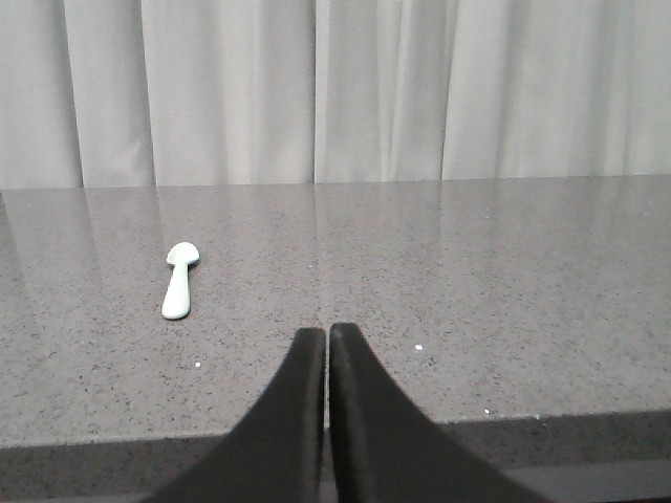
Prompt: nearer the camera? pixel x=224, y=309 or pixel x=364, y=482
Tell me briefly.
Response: It looks like pixel x=364, y=482 is nearer.

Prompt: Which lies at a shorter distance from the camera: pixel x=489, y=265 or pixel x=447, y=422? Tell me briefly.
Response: The nearer one is pixel x=447, y=422.

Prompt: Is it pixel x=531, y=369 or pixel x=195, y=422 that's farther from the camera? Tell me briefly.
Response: Looks like pixel x=531, y=369.

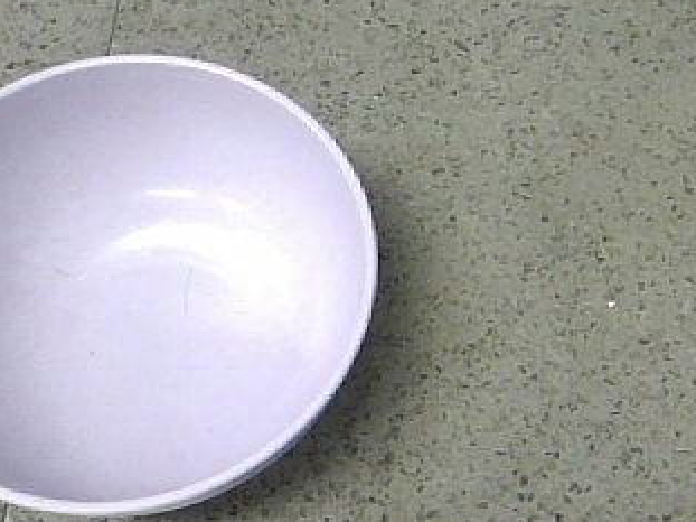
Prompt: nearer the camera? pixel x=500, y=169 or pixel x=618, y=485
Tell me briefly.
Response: It looks like pixel x=618, y=485 is nearer.

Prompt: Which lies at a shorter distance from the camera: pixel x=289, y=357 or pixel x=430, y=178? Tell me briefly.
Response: The nearer one is pixel x=289, y=357.

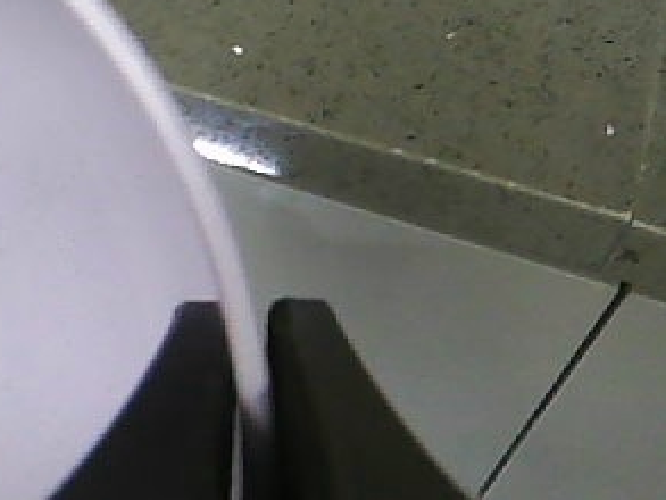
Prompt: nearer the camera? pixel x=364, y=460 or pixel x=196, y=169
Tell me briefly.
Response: It looks like pixel x=364, y=460 is nearer.

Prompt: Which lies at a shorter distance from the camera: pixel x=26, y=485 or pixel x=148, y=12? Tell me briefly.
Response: The nearer one is pixel x=26, y=485.

